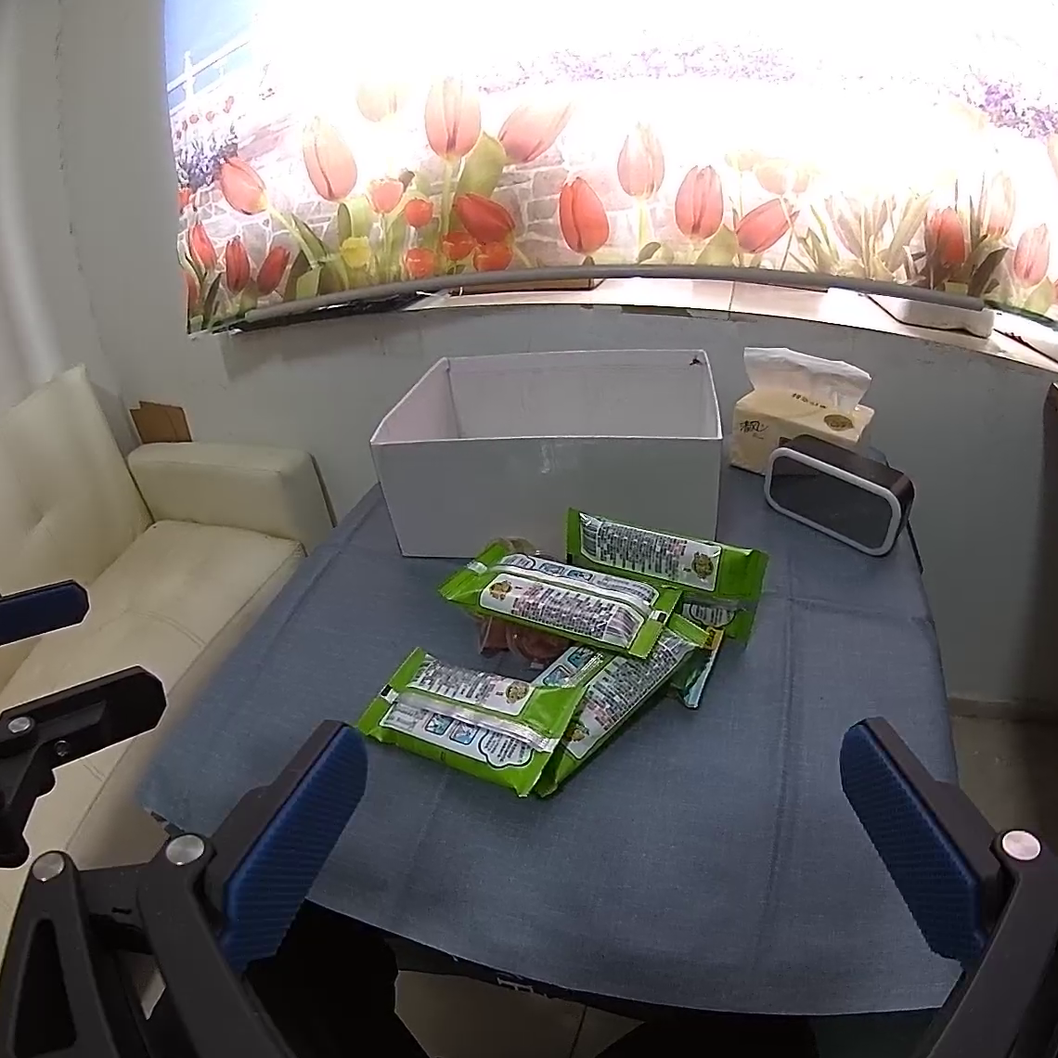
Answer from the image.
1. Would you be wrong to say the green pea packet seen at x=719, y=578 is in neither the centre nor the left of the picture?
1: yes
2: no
2: no
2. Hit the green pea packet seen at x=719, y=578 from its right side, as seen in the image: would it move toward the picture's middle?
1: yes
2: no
1: yes
